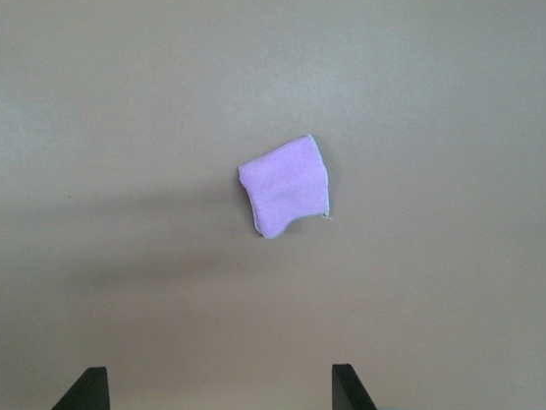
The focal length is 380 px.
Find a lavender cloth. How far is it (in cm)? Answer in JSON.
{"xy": [285, 182], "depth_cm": 53.9}
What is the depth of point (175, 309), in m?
0.62
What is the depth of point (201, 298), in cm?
61.4
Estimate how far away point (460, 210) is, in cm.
57.7
